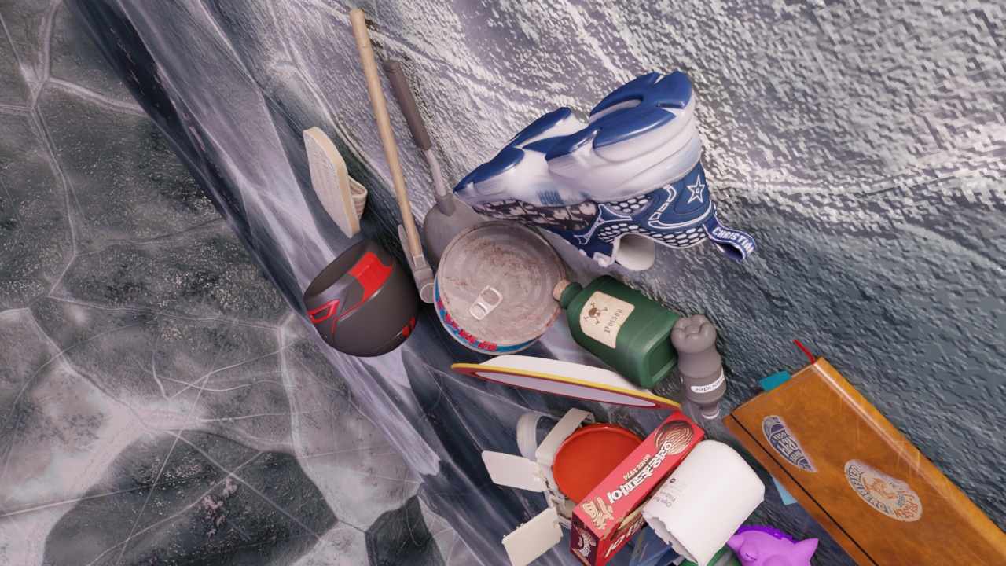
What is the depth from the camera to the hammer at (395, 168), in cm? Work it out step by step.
Edge pixels: (351, 9), (428, 303)
Real size parallel to the image plane ~ 34.8 cm
Size in pixels = sqrt((428 - 351)**2 + (303 - 9)**2) = 304 px
Focal length ~ 720 px
Depth = focal length * real size / size in pixels = 720 * 34.8 / 304 = 82.4 cm
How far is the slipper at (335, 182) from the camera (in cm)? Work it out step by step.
Edge pixels: (303, 131), (362, 214)
Real size parallel to the image plane ~ 15.4 cm
Size in pixels = sqrt((362 - 303)**2 + (214 - 131)**2) = 102 px
Depth = focal length * real size / size in pixels = 720 * 15.4 / 102 = 108.7 cm
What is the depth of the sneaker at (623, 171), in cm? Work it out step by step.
Edge pixels: (453, 190), (694, 94)
Real size parallel to the image plane ~ 19.9 cm
Size in pixels = sqrt((694 - 453)**2 + (190 - 94)**2) = 259 px
Depth = focal length * real size / size in pixels = 720 * 19.9 / 259 = 55.3 cm
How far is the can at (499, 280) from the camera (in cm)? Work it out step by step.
Edge pixels: (499, 220), (499, 355)
Real size parallel to the image plane ~ 13.6 cm
Size in pixels = 355 - 220 = 135 px
Depth = focal length * real size / size in pixels = 720 * 13.6 / 135 = 72.5 cm
